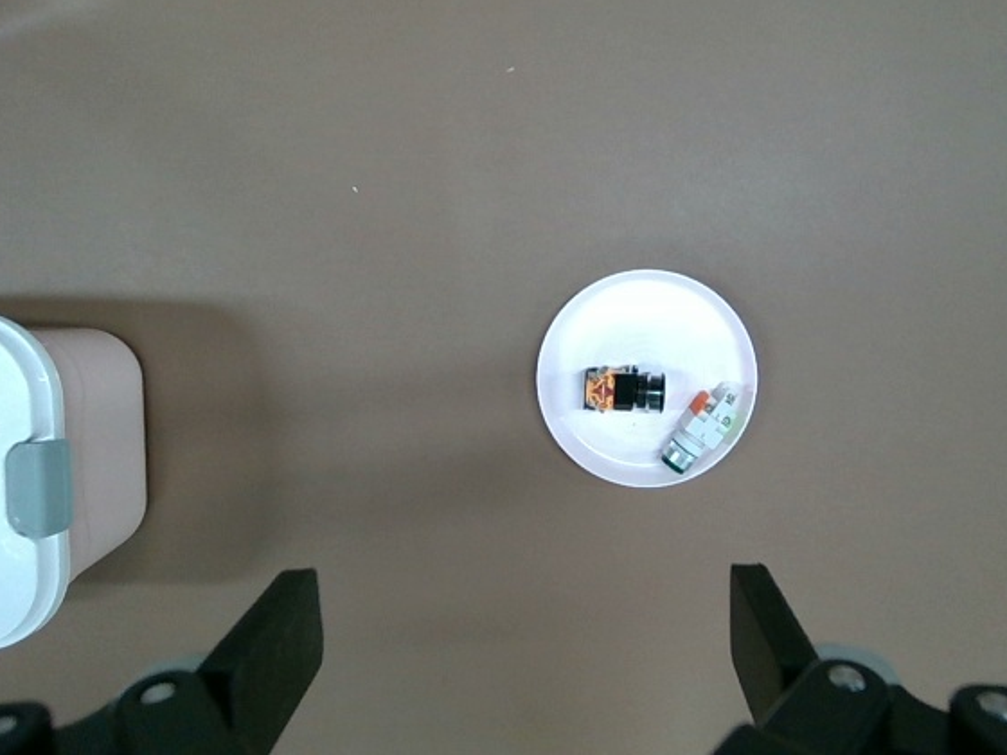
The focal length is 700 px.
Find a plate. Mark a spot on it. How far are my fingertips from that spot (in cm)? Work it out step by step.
Where the fingertips would meet: at (524, 579), depth ≈ 16.4 cm
Plate: at (660, 322), depth ≈ 59.6 cm
Forward = object depth − fingertip depth = 59.6 − 16.4 = 43.2 cm
Right of the fingertips ≈ 8.8 cm
Down from the fingertips ≈ -6.3 cm
Straight-line distance = √(forward² + right² + down²) = √(43.2² + 8.8² + (-6.3)²) = 44.5 cm
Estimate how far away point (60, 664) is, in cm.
64.2
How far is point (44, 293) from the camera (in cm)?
61.5
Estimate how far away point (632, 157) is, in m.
0.587
